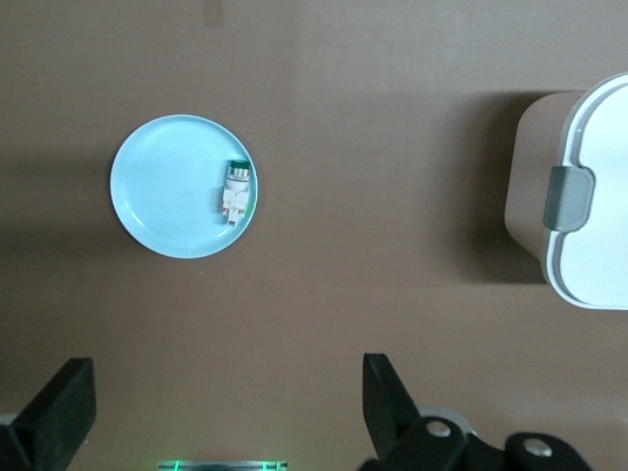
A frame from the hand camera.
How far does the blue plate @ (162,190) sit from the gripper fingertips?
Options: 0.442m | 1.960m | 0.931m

0.442m

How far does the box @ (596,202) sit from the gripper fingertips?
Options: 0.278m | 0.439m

0.439m

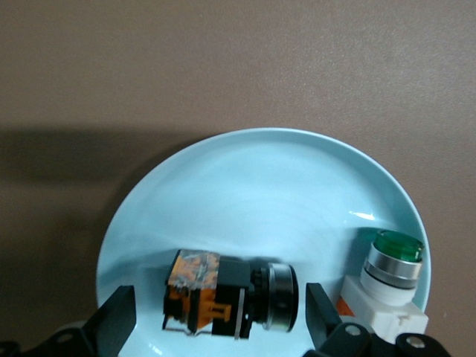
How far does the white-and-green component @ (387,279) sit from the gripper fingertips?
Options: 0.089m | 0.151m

0.089m

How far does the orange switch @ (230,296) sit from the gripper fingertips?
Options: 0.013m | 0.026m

0.026m

